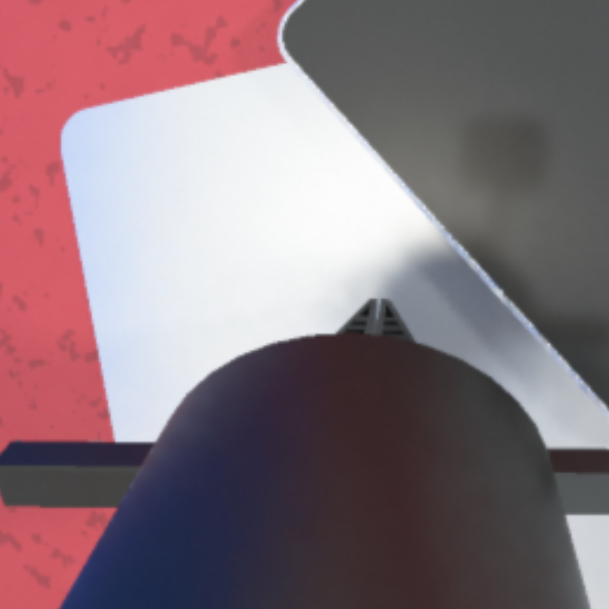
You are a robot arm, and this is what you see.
Of the surface at <243, 309> and the surface at <600, 88>, the more distant from the viewpoint is the surface at <243, 309>.
Between the surface at <67, 137> and the phone @ <574, 156>, the distance is 0.154 meters.
The depth at the phone @ <574, 156> is 0.113 meters.
Between the surface at <600, 88> and the surface at <325, 224>, the distance is 0.084 meters.
